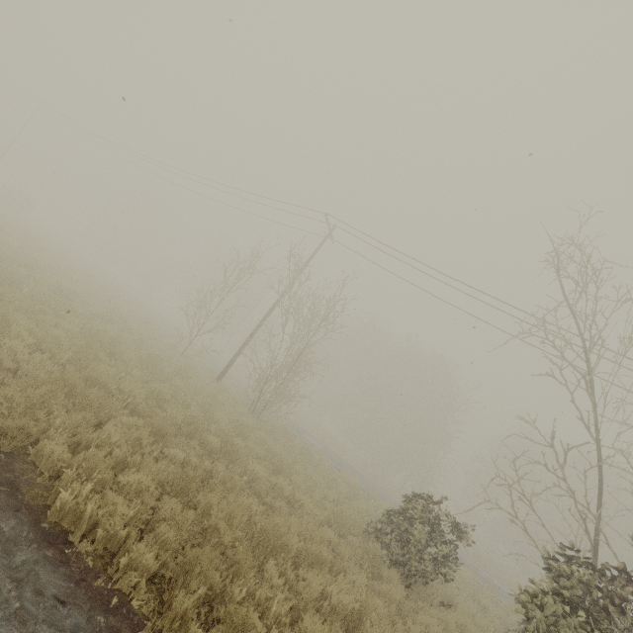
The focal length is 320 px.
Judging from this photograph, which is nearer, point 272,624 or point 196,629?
point 196,629

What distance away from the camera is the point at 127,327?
1414 cm

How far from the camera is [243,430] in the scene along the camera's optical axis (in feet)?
37.1

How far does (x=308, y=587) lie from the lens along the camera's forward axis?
4.97 m

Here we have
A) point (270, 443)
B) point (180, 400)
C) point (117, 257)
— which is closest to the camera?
point (180, 400)

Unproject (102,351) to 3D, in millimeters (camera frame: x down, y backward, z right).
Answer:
(1031, -9297, -6290)

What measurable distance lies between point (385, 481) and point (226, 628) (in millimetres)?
29010

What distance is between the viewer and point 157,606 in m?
3.56

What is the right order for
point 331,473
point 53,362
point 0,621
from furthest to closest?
point 331,473 → point 53,362 → point 0,621

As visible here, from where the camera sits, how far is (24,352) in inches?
238

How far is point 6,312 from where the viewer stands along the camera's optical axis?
6.76m

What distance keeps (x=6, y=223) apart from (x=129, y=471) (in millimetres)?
25961

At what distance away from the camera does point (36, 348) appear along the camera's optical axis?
687cm

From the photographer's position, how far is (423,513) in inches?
361

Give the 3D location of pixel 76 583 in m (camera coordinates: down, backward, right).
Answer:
(2.74, -3.25, -2.46)

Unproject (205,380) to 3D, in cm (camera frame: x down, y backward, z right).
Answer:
(354, -1755, -617)

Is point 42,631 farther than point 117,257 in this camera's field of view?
No

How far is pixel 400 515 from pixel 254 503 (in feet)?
18.4

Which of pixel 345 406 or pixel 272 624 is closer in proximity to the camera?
pixel 272 624
